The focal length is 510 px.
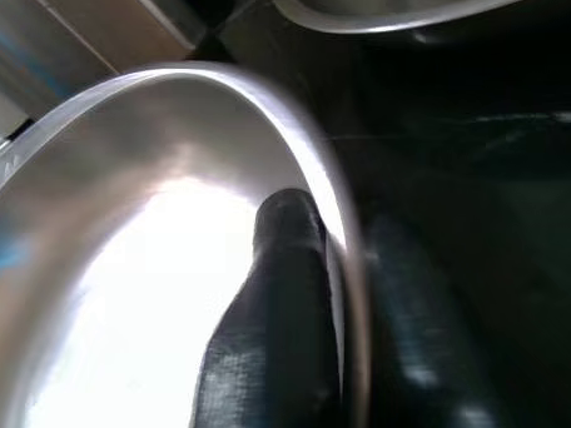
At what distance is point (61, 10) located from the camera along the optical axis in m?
0.24

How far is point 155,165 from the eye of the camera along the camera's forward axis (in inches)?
6.55

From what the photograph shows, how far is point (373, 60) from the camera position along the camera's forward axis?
172mm

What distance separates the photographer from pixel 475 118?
13.1 centimetres

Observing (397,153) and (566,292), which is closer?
(566,292)

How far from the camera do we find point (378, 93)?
6.26 inches

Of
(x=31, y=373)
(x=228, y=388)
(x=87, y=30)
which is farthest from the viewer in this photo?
(x=87, y=30)

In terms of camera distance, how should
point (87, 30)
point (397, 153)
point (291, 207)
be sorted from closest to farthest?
point (291, 207), point (397, 153), point (87, 30)

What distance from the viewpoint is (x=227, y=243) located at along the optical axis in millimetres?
144

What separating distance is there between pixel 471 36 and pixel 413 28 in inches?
0.72

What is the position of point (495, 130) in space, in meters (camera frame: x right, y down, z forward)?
(0.052, -0.021, 0.126)

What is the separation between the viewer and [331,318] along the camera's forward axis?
0.213 feet

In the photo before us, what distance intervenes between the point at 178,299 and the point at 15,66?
0.18 meters

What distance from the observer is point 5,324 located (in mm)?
177

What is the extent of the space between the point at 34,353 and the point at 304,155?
0.13 m

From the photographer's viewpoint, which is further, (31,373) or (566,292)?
(31,373)

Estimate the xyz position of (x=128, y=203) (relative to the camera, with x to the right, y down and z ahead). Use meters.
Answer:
(-0.056, -0.004, 0.175)

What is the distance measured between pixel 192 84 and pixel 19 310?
110 millimetres

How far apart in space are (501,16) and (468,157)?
3.3 centimetres

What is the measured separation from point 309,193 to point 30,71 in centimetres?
21.4

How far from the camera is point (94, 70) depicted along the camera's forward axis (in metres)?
0.26

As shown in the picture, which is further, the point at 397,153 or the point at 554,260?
the point at 397,153

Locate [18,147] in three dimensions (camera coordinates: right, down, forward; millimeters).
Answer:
(-104, -26, 189)
